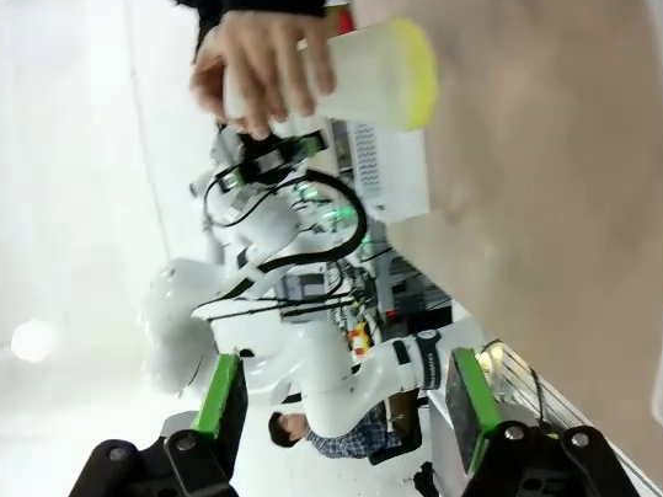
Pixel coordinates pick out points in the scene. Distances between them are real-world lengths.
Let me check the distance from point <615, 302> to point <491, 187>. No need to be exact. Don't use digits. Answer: twenty-two centimetres
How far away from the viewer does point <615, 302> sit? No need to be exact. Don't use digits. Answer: thirty centimetres
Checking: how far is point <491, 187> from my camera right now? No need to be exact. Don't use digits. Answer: forty-nine centimetres
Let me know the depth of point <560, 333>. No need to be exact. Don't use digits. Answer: thirty-nine centimetres
